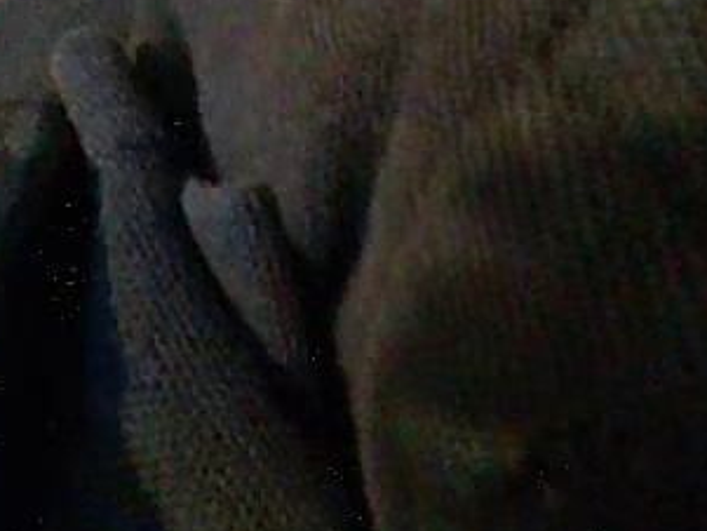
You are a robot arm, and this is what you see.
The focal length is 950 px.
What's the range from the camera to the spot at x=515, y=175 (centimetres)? Around 5.9 centimetres
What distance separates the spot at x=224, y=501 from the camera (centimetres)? Around 7.1 centimetres
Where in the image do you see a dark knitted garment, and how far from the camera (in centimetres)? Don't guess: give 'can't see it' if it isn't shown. x=586, y=104, 5.7 centimetres
